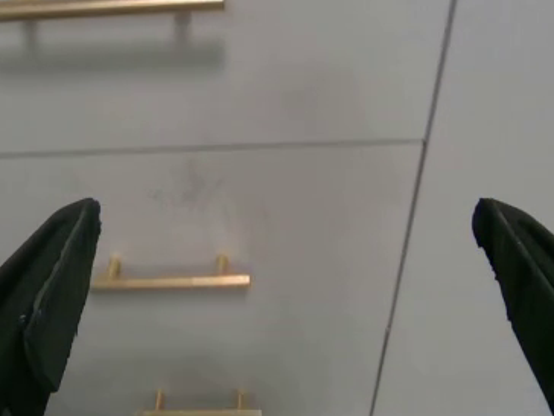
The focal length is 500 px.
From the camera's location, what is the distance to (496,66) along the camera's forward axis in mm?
361

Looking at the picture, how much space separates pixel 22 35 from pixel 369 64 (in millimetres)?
229

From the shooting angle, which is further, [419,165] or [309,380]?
[309,380]

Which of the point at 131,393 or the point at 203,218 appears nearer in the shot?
the point at 203,218

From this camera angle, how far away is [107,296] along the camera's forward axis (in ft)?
1.607

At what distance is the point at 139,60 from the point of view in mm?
332

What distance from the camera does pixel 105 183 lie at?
0.397m

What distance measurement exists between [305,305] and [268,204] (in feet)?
0.480

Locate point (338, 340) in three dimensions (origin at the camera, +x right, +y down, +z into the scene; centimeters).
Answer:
(7.0, 15.3, 57.3)

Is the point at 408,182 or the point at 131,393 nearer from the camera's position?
the point at 408,182

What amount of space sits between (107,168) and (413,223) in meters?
0.271

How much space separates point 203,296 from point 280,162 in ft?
0.582

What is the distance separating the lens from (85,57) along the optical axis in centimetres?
32.6

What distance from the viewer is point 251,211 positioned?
433 mm

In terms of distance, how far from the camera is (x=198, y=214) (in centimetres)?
42.8

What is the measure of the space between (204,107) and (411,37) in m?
0.149

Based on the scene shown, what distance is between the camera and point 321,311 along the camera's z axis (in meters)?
0.535

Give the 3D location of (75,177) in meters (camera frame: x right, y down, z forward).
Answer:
(-0.161, -0.024, 0.391)

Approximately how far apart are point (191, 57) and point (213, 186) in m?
0.113

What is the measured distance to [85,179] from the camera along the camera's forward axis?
1.285 ft

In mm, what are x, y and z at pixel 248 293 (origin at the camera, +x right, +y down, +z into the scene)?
(-29, 86, 501)
